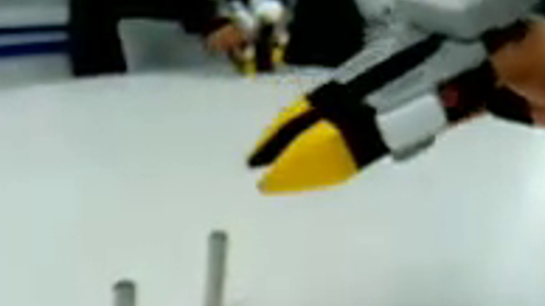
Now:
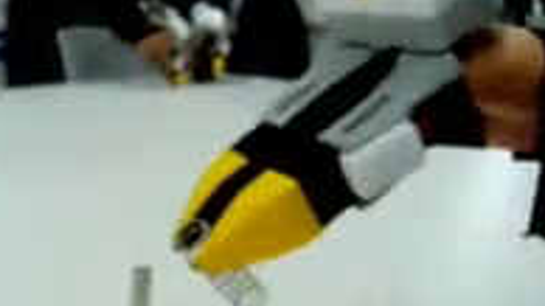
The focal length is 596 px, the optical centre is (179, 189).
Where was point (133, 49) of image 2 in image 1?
[202, 40]
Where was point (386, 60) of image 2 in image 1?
[432, 43]
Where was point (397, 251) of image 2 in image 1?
[454, 228]
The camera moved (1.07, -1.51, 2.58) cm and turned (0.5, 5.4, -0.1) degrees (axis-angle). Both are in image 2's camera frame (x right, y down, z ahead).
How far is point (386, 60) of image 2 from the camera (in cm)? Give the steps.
In image 1: (432, 43)
Lens distortion: too large to triangulate
Depth: about 24.9 cm
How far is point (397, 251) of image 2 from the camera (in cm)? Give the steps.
In image 1: (454, 228)
Lens distortion: too large to triangulate
Depth: about 53.4 cm
